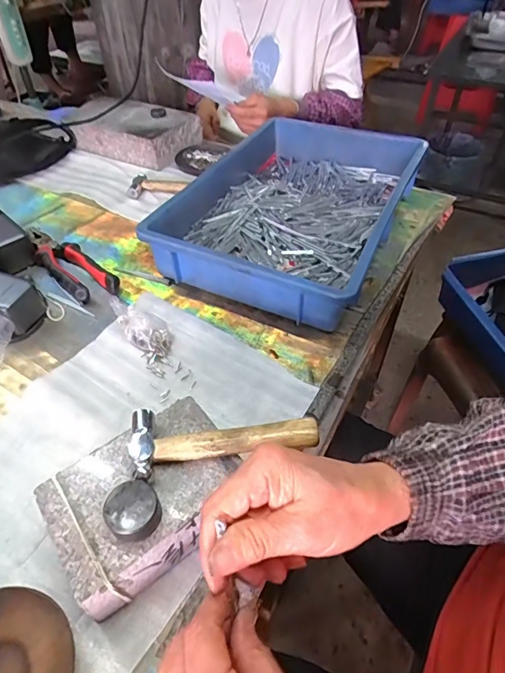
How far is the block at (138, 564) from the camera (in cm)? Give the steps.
Opposite edges: (66, 572), (238, 458)
Actual size: about 17.3 cm
Size in the image = sqrt((238 - 66)^2 + (572 - 458)^2) = 206 px
Focal length: about 440 px
Distance from the camera = focal length * actual size / size in the image = 440 * 17.3 / 206 = 37.0 cm
